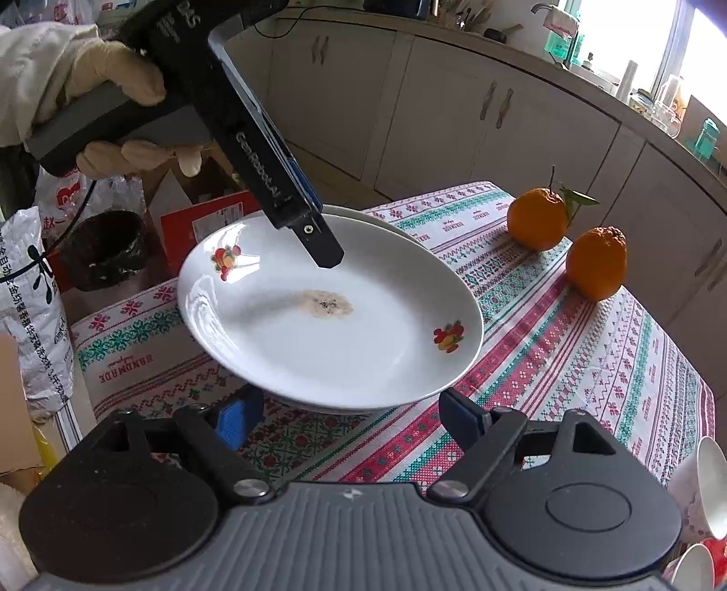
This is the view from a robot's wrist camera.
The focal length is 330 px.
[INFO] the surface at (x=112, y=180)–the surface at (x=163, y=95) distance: 97 centimeters
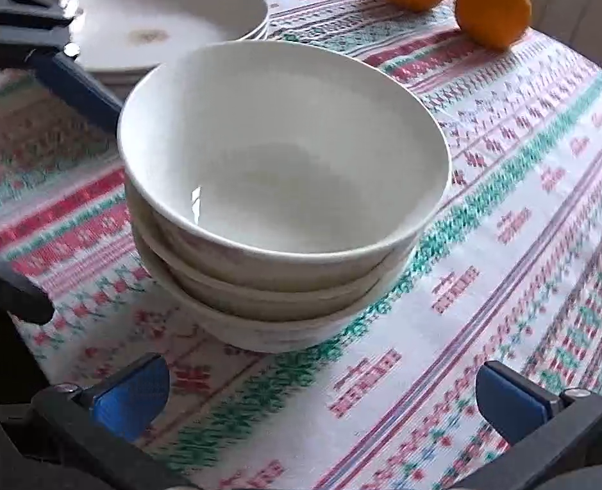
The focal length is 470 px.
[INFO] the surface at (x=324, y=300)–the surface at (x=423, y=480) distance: 9 centimeters
